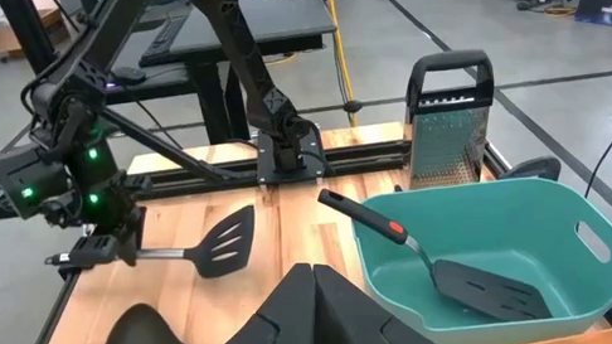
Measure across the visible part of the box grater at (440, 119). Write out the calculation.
Actual size ≈ 11.7 cm
Opposite edges: (407, 119), (487, 119)
Size in pixels = 487 - 407 = 80 px
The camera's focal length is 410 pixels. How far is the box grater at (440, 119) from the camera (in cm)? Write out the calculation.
Depth = focal length * actual size / size in pixels = 410 * 11.7 / 80 = 60.0 cm
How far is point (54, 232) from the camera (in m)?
2.233
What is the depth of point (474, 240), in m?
0.568
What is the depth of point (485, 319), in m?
0.499
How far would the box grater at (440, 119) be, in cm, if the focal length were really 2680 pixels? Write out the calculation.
Depth = focal length * actual size / size in pixels = 2680 * 11.7 / 80 = 391.9 cm
